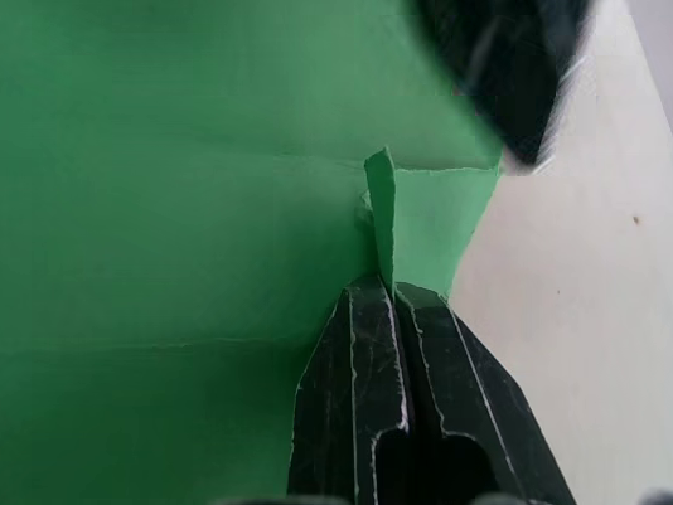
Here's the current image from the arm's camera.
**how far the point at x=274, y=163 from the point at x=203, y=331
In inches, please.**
1.5 inches

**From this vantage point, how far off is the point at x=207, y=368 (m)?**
0.086 metres

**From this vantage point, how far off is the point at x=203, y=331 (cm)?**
8.7 centimetres

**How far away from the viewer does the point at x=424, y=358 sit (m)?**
0.067 metres

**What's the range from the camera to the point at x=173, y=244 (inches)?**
3.5 inches

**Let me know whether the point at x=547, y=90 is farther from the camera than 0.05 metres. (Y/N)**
Y

